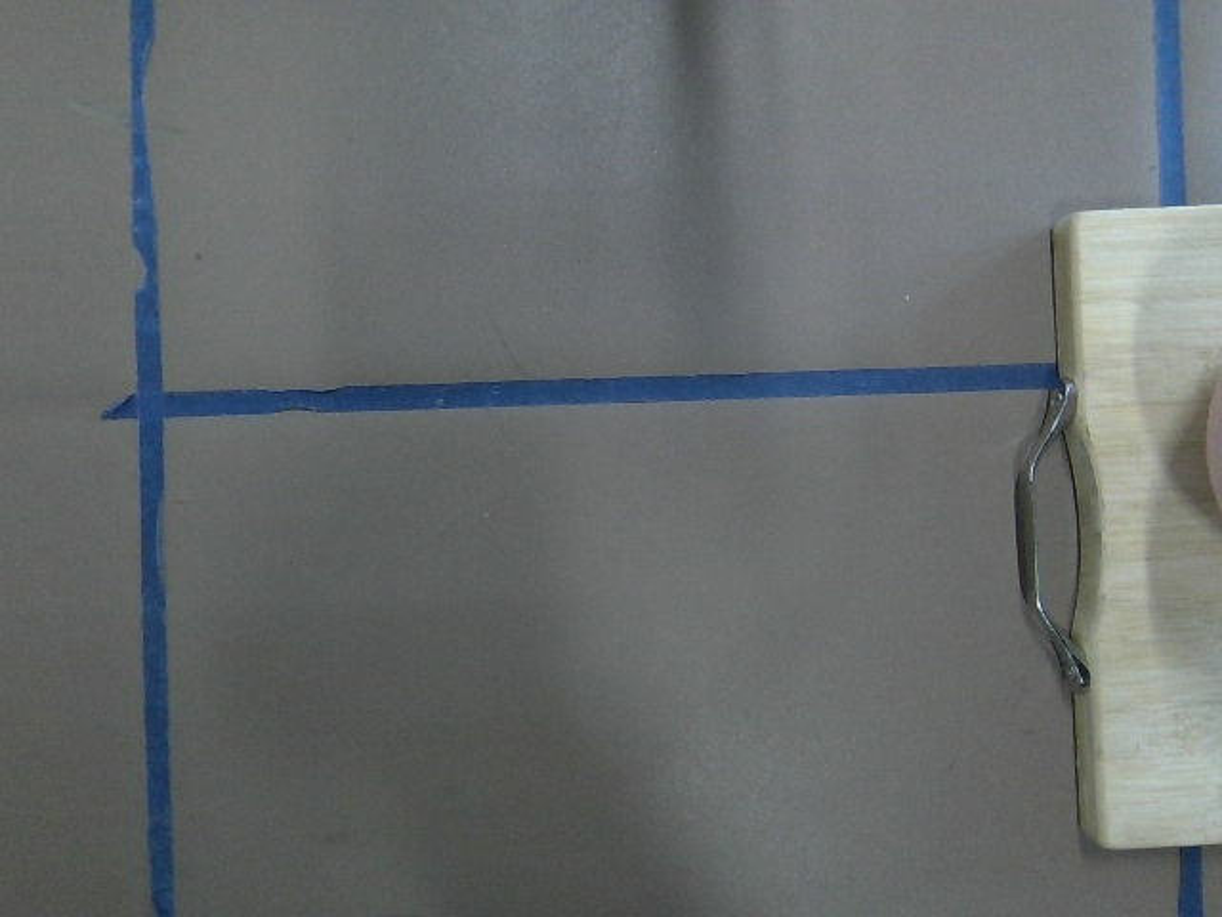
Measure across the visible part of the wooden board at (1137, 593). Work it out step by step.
Physical span ≈ 23.7 cm
Edges: (1137, 211), (1137, 845)
Span in the image = 845 - 211 = 634 px
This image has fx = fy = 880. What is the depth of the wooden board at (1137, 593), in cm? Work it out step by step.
Distance = focal length × physical span / span in the image = 880 × 23.7 / 634 = 32.9 cm
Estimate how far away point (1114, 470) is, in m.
0.329
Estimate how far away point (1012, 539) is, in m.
0.344
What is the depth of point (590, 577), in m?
0.346
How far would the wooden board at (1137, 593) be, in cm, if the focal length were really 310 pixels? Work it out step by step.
Distance = focal length × physical span / span in the image = 310 × 23.7 / 634 = 11.6 cm
